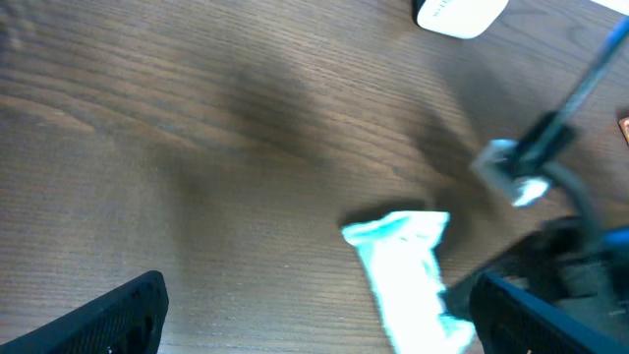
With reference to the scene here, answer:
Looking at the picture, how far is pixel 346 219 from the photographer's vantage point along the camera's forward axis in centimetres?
26.7

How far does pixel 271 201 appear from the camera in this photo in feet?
0.823

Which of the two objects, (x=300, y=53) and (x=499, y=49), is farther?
(x=499, y=49)

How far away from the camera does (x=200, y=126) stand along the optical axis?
25.0 cm

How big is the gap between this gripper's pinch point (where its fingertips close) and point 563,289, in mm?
152

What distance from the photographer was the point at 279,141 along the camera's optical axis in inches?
10.51

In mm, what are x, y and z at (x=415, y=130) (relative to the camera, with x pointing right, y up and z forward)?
(96, 47, 315)

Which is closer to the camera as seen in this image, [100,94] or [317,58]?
[100,94]

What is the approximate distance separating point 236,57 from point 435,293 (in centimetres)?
25.7

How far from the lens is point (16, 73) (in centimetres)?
21.9

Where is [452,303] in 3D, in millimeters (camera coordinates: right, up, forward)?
(97, -90, 227)

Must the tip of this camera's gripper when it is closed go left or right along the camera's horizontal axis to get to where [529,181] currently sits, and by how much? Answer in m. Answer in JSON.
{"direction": "right", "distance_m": 0.128}

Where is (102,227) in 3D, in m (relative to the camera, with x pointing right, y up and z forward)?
(-0.143, -0.033, 0.211)

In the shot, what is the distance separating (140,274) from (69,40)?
0.182 meters

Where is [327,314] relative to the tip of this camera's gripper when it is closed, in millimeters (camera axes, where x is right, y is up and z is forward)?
(9, -69, 146)

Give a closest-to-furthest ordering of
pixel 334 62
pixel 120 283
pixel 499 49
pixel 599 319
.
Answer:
pixel 599 319
pixel 120 283
pixel 334 62
pixel 499 49

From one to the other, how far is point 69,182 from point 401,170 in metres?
0.259

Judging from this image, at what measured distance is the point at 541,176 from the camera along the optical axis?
18.9 centimetres

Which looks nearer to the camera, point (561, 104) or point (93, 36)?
point (93, 36)

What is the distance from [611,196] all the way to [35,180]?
566 mm

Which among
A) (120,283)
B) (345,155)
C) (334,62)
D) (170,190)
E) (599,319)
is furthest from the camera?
(334,62)

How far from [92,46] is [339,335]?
0.947 ft

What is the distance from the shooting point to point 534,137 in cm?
20.3

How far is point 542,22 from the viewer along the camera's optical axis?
17.10 inches

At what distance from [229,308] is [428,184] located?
20.3cm

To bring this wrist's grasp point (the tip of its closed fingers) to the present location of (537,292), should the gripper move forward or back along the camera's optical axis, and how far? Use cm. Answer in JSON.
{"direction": "forward", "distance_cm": 8.2}

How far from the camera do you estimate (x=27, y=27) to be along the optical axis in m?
0.230
